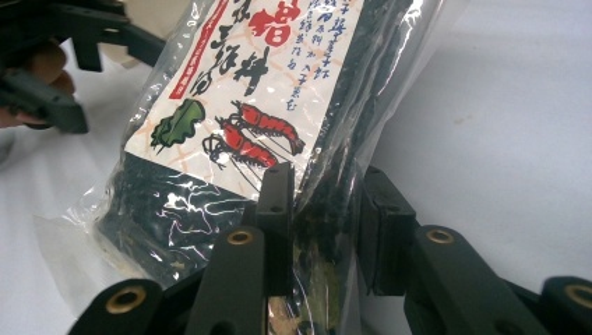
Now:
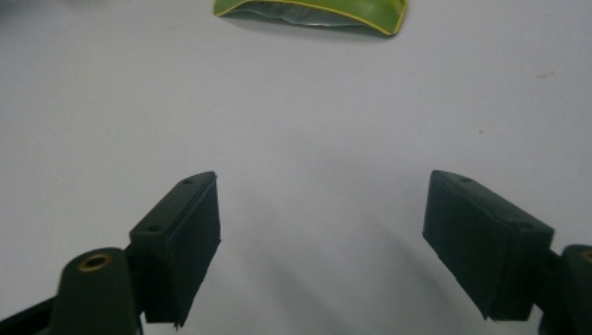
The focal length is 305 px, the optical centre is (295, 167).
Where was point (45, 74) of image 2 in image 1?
[44, 153]
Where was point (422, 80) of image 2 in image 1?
hidden
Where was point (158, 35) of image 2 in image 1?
[132, 107]
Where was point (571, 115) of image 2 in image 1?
[484, 166]
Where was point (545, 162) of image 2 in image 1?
[447, 226]
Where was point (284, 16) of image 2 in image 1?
hidden
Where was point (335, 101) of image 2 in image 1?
hidden
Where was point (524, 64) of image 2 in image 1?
[444, 109]
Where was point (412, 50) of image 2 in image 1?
hidden
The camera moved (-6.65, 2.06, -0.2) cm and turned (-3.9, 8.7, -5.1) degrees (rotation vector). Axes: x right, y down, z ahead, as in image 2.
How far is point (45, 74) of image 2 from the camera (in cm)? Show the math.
Same point in image 1: (44, 153)
Lens distortion: small
Corrected for the turn = (44, 153) rotated by (3.9, -8.7, 5.1) degrees = (-45, 100)
Disparity in x = -45 - 45 = -90 px
Pixels from centre = -45 - 295 = -340 px
Depth = (focal length · move right - pixels from centre · move ahead) / disparity = (305 · (-6.65) - (-340) · (-0.2)) / (-90) = (-2028.25 - 68) / (-90) = -2096.25 / (-90) = 23.3 cm
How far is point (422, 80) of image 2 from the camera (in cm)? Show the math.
Same point in image 1: hidden, so can't triangulate
Depth by eye ≈ 16.3 cm
